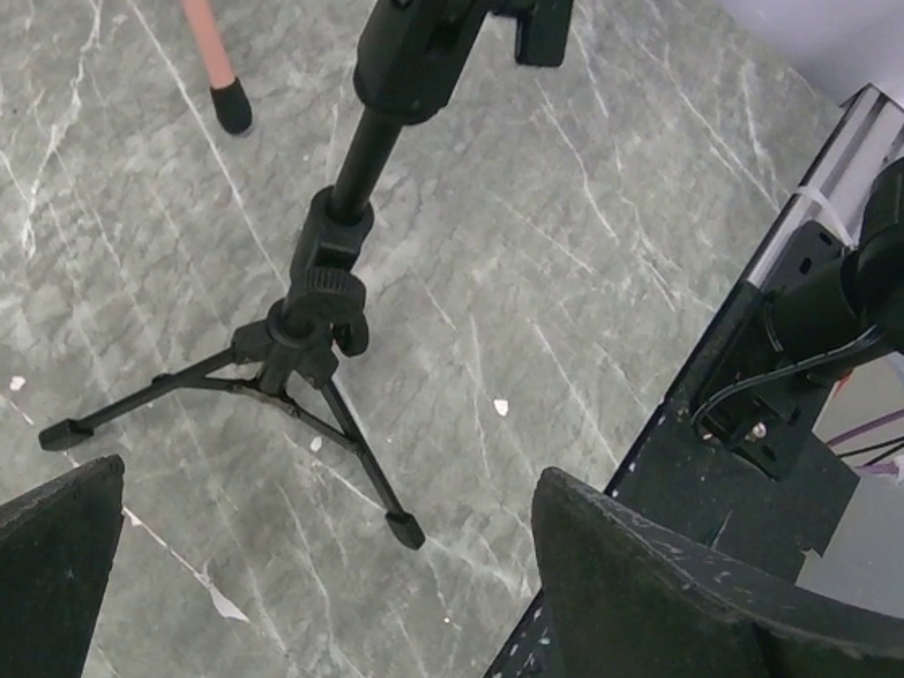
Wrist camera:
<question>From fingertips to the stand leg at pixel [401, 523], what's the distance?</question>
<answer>Right now, the stand leg at pixel [401, 523] is 19.0 centimeters from the gripper tips.</answer>
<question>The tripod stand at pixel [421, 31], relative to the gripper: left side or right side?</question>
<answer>Relative to the gripper, the tripod stand is on the right.</answer>
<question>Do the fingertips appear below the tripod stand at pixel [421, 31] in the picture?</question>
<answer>Yes.</answer>
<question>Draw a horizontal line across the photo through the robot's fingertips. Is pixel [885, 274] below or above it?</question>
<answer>Pixel [885, 274] appears above the robot's fingertips in the photo.</answer>
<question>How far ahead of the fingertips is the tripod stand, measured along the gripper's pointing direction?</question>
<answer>The tripod stand lies ahead of the gripper tips, along the gripper axis, by 6.5 centimeters.</answer>
